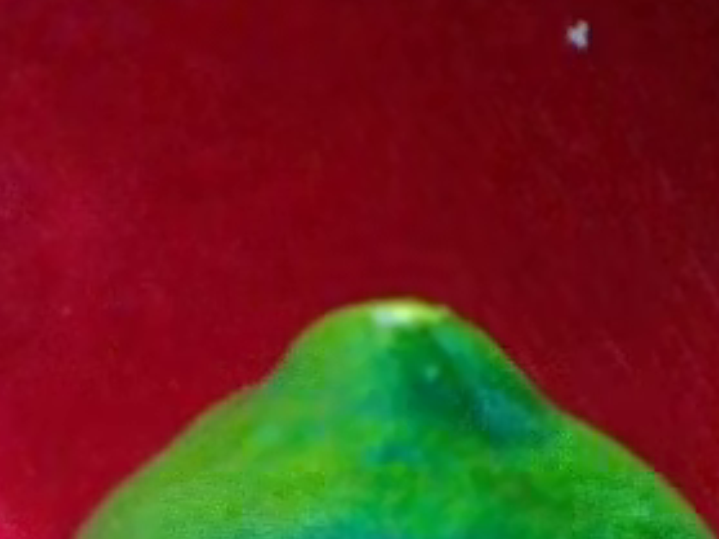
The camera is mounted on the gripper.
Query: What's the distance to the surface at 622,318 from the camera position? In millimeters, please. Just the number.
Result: 133
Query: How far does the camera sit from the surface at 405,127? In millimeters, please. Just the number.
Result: 131
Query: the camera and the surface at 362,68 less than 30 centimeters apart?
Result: yes
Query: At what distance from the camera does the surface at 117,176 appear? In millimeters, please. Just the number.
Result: 135
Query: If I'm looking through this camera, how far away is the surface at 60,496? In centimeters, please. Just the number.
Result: 14.3
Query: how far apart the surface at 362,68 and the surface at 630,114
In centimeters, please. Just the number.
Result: 2.2
